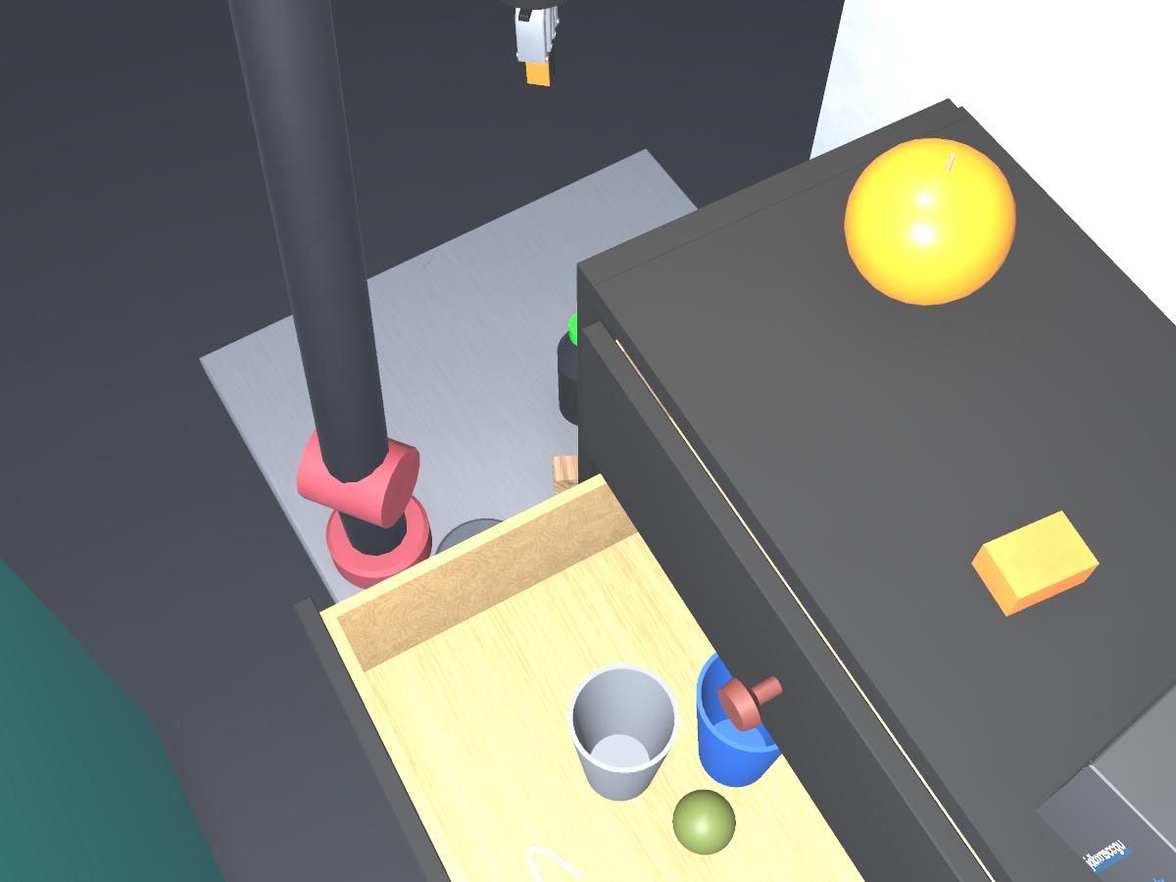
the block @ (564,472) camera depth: 1115 millimeters.
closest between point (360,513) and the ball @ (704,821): The ball @ (704,821).
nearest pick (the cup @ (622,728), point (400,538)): The cup @ (622,728).
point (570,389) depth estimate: 1119 millimeters.
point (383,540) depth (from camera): 1043 millimeters.
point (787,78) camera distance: 2343 millimeters.
